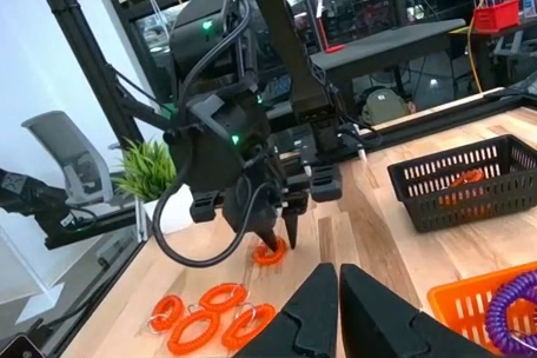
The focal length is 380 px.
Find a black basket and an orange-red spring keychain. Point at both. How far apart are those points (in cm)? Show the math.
Black basket: pixel (442, 206), depth ~ 41.1 cm
Orange-red spring keychain: pixel (240, 324), depth ~ 38.0 cm
Difference in the image plane ~ 24.2 cm
Depth difference = 41.1 - 38.0 = 3.1 cm
Distance = sqrt(difference in the image plane**2 + depth difference**2) = sqrt(24.2**2 + 3.1**2) = 24.4 cm
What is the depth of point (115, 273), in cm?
60.2
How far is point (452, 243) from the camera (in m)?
0.404
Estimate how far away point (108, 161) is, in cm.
325.0
